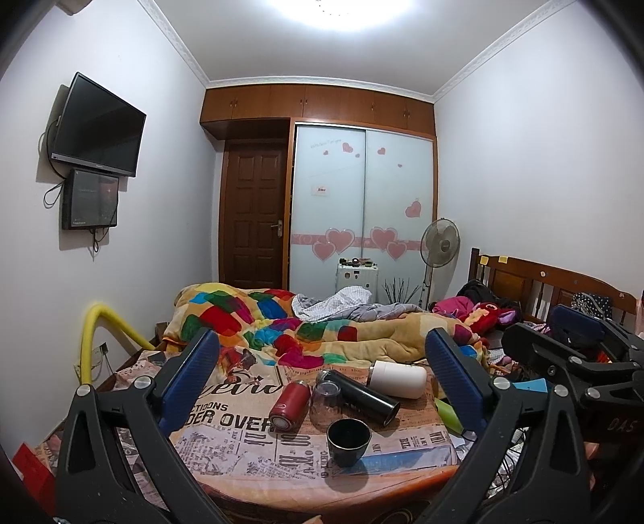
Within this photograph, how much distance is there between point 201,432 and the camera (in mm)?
372

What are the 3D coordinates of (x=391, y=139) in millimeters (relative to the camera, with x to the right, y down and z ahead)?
(717, -1246, 2291)

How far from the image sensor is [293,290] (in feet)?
8.076

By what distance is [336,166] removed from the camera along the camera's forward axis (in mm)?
2322

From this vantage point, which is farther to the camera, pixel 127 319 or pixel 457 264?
pixel 457 264

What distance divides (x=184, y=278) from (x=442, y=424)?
2439 mm

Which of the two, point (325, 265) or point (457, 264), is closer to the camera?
point (457, 264)

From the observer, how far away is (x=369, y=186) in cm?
235.7

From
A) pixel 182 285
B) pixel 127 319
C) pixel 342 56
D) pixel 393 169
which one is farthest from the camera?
pixel 393 169

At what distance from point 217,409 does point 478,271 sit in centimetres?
186.3

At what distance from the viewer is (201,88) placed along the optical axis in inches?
76.34

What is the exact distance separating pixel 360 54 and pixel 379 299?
2391mm

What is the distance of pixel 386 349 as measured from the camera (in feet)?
2.857

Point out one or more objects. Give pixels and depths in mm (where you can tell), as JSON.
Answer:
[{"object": "clear glass", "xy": [325, 403]}, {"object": "white flask", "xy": [399, 378], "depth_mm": 505}, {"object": "yellow padded rail", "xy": [88, 338]}, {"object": "dark cup", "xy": [347, 440], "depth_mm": 354}, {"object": "black flask", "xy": [358, 397], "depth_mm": 466}, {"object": "patchwork blanket", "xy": [282, 323], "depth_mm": 1112}]

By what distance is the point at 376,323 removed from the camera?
1.001 metres

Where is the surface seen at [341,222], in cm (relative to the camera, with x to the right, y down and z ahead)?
(17.9, -36.7, 240.3)

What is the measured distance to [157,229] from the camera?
1.665 meters

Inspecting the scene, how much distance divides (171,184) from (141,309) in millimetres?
1084
